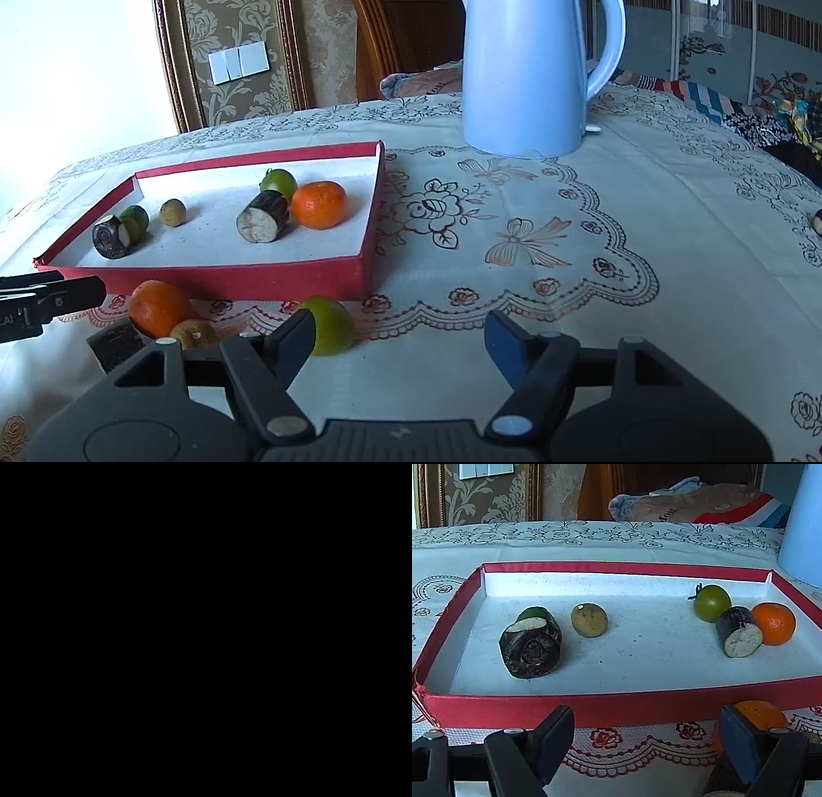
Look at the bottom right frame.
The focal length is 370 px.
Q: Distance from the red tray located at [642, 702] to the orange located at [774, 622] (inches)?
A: Roughly 6.2 in in a straight line.
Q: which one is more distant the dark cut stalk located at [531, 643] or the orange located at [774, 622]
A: That would be the orange.
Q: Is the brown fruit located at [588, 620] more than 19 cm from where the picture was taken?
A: Yes
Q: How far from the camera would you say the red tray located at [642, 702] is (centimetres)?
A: Its depth is about 20.2 cm.
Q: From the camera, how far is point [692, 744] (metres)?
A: Approximately 0.209 m.
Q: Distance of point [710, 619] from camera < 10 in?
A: No
